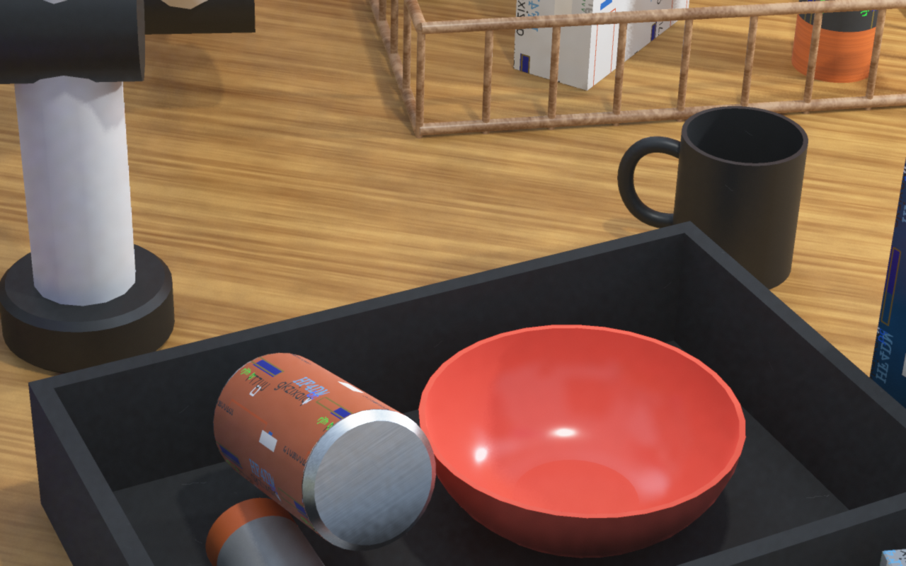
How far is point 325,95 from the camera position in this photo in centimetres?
142.0

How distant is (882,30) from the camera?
1.391m

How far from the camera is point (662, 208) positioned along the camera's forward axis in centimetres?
130.0

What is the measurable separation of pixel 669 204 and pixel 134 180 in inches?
13.56

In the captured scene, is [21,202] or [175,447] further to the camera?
[21,202]

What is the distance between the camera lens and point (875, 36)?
4.575ft

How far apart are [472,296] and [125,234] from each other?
0.648 feet

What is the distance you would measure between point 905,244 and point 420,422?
25.8 cm

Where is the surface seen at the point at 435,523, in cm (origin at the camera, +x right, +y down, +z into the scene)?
(-0.9, 12.1, 102.1)

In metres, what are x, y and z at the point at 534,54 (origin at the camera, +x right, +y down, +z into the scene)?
(0.058, -0.163, 1.446)

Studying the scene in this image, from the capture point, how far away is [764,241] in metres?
1.199

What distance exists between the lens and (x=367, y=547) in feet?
3.013

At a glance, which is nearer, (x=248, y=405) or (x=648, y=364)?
(x=248, y=405)

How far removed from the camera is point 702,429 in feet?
3.421

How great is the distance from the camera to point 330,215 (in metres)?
1.282

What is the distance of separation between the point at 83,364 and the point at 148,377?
121 millimetres

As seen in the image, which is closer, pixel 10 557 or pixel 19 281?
pixel 10 557
